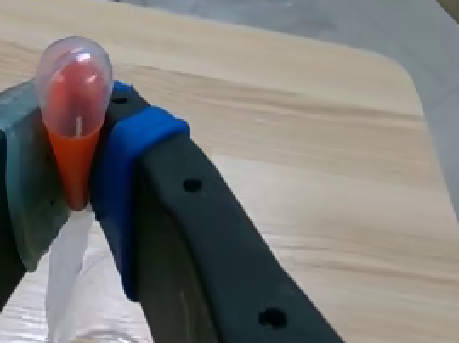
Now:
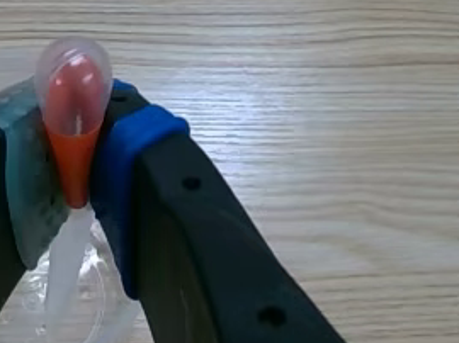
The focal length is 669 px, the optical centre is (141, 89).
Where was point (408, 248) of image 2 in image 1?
out of view
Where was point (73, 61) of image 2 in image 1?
moved
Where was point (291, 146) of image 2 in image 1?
hidden
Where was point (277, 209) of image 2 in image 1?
out of view
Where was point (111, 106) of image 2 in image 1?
on the gripper
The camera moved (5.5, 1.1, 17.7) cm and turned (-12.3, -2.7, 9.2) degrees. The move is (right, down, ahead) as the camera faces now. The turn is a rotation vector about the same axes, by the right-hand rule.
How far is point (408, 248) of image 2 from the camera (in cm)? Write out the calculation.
Match in image 1: out of view, so can't triangulate
Estimated depth ≈ 24.7 cm
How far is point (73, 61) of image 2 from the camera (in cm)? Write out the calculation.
Match in image 1: it moved, so can't triangulate
Estimated depth ≈ 10.0 cm
